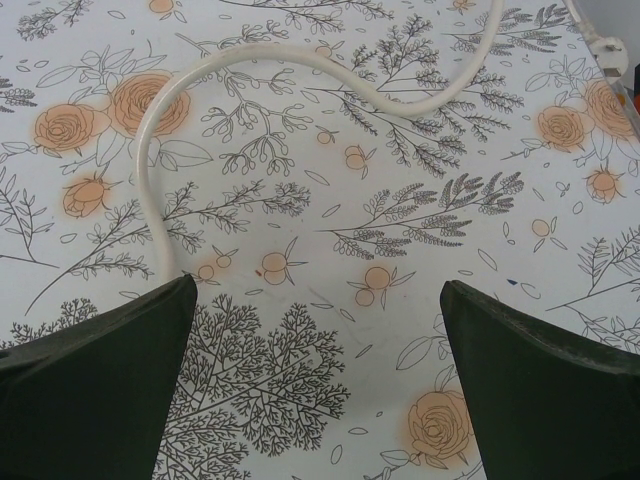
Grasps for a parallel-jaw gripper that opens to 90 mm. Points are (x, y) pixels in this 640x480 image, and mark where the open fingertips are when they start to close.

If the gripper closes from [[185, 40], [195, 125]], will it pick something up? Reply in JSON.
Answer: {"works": false, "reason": "slips"}

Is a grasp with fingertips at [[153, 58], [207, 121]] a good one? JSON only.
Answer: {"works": true}

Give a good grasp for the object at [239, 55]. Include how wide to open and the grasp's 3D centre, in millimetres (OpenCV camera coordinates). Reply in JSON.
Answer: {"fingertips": [[168, 62], [211, 99]], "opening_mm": 32, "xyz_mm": [-68, -82, 202]}

